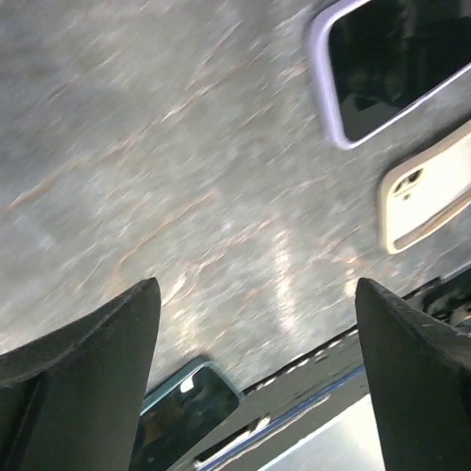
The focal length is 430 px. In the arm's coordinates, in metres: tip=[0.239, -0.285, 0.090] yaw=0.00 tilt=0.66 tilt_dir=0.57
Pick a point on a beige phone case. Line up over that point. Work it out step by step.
Beige phone case: at (431, 186)
Going straight down, the gripper lands at: (166, 202)
Offset right in the image ≈ 0.205 m
Offset up in the image ≈ -0.041 m, ignoring height (the point only appears above the landing spot because of the viewpoint)
Image right, in the arm's axes = (cos(yaw), sin(yaw)) = (cos(0.00), sin(0.00)) = (1.000, 0.000)
Image up, in the arm's axes = (-sin(yaw), cos(yaw)) = (0.000, 1.000)
Move = offset right × image right + offset up × image up = 0.205 × (1.000, 0.000) + (-0.041) × (0.000, 1.000) = (0.205, -0.041) m
New position = tip + move = (0.239, -0.285) + (0.205, -0.041) = (0.444, -0.326) m
Length of the move = √(0.205² + (-0.041)²) = 0.209 m
Lined up already (within 0.02 m)? 0.209 ≥ 0.02, so no
